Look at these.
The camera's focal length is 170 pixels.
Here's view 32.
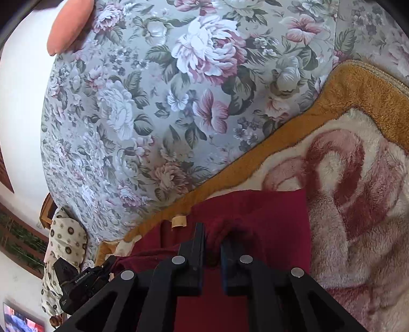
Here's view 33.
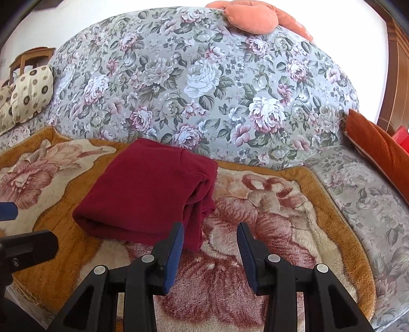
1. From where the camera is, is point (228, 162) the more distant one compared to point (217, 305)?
yes
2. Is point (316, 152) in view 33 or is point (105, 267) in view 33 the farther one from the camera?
point (316, 152) in view 33
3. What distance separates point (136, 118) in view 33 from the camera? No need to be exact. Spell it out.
forty-seven centimetres
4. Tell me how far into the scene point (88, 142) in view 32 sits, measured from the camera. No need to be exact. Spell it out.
thirty-eight centimetres
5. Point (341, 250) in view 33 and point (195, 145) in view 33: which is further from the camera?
point (195, 145) in view 33
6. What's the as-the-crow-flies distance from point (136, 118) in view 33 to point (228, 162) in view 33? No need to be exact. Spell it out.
thirty-one centimetres
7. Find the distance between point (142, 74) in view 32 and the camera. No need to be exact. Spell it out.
twenty-six centimetres
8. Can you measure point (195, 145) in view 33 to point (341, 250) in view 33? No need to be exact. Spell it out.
forty-five centimetres
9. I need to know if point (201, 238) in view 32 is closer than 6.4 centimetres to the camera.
no
